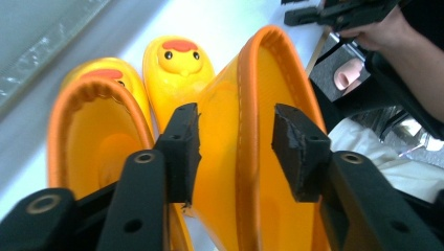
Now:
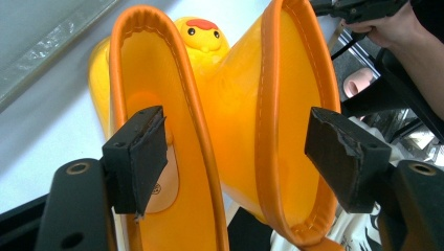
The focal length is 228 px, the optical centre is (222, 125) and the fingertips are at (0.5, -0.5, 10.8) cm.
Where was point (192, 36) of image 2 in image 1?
[169, 60]
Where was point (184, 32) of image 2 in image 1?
[161, 56]
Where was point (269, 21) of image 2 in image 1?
[246, 60]
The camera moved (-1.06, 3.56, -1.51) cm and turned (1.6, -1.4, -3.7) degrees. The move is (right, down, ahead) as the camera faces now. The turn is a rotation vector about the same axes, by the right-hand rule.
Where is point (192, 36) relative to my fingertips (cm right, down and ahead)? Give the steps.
Match in image 1: (169, 60)
Lens distortion: small
Without the rotation = (169, 60) rotated by (-1.6, 1.4, 3.7) degrees = (179, 64)
Disparity in y = 64 - 36 = 28 px
Pixels from centre = 64 - 125 = -61 px
Depth = (focal length × move down - pixels from centre × move ahead) / disparity = (228 × 3.56 - (-61) × (-1.51)) / 28 = (811.68 - 92.11) / 28 = 719.57 / 28 = 25.7 cm
Right of the camera ≈ -3.4 cm
Down from the camera ≈ -10.2 cm
From the fingertips = (right, down, depth) - fingertips = (-3.4, -10.2, 25.7) - (0.5, -0.5, 10.8) = (-3.9, -9.7, 14.9) cm
Between the fingers? no
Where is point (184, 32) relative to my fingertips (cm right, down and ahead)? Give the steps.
Match in image 1: (161, 56)
Lens distortion: small
Without the rotation = (161, 56) rotated by (-1.6, 1.4, 3.7) degrees = (172, 60)
Disparity in y = 60 - 32 = 28 px
Pixels from centre = 60 - 125 = -65 px
Depth = (focal length × move down - pixels from centre × move ahead) / disparity = (228 × 3.56 - (-65) × (-1.51)) / 28 = (811.68 - 98.15) / 28 = 713.53 / 28 = 25.5 cm
Right of the camera = (x - centre x) × depth / focal length = (184 - 222) × 25.5 / 228 = -4.2 cm
Down from the camera = (y - centre y) × depth / focal length = (32 - 125) × 25.5 / 228 = -10.4 cm
From the fingertips = (right, down, depth) - fingertips = (-4.2, -10.4, 25.5) - (0.5, -0.5, 10.8) = (-4.7, -9.9, 14.7) cm
Between the fingers? no
